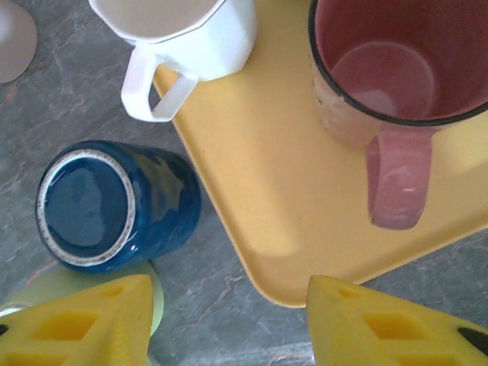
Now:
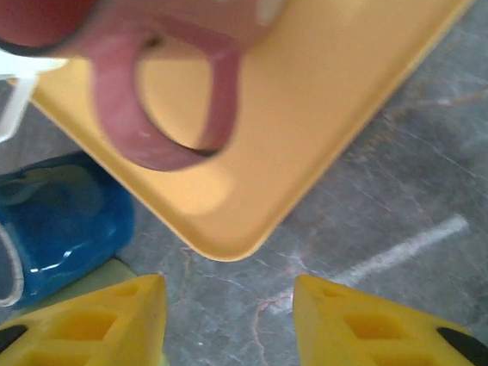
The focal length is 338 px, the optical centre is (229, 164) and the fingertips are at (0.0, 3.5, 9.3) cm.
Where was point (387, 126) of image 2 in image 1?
[452, 252]
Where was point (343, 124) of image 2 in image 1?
[422, 237]
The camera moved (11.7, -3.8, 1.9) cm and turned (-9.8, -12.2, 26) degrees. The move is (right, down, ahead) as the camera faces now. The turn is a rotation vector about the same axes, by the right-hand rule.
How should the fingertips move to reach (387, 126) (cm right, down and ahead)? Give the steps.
In image 1: (452, 252)
Lens distortion: small
With the camera's turn undone = (452, 252) rotated by (9.8, 12.2, -26) degrees = (578, 61)
Disparity in x = 578 - 387 = 191 px
Pixels from centre = 578 - 229 = 349 px
Depth = (focal length * move right - pixels from centre * move ahead) / disparity = (338 * 11.7 - 349 * 1.9) / 191 = (3954.6 - 663.1) / 191 = 3291.5 / 191 = 17.2 cm
Right of the camera = (x - centre x) * depth / focal length = (387 - 229) * 17.2 / 338 = 8.0 cm
Down from the camera = (y - centre y) * depth / focal length = (126 - 164) * 17.2 / 338 = -1.9 cm
Offset = (right, down, depth) - fingertips = (8.0, -1.9, 17.2) - (0.0, 3.5, 9.3) = (8.0, -5.4, 7.9) cm
If I closed now, would that point be between the fingertips? no
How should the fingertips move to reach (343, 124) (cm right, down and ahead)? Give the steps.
In image 1: (422, 237)
Lens distortion: small
With the camera's turn undone = (422, 237) rotated by (9.8, 12.2, -26) degrees = (532, 62)
Disparity in x = 532 - 343 = 189 px
Pixels from centre = 532 - 229 = 303 px
Depth = (focal length * move right - pixels from centre * move ahead) / disparity = (338 * 11.7 - 303 * 1.9) / 189 = (3954.6 - 575.7) / 189 = 3378.9 / 189 = 17.9 cm
Right of the camera = (x - centre x) * depth / focal length = (343 - 229) * 17.9 / 338 = 6.0 cm
Down from the camera = (y - centre y) * depth / focal length = (124 - 164) * 17.9 / 338 = -2.1 cm
Offset = (right, down, depth) - fingertips = (6.0, -2.1, 17.9) - (0.0, 3.5, 9.3) = (6.0, -5.6, 8.6) cm
If I closed now, would that point be between the fingertips? no
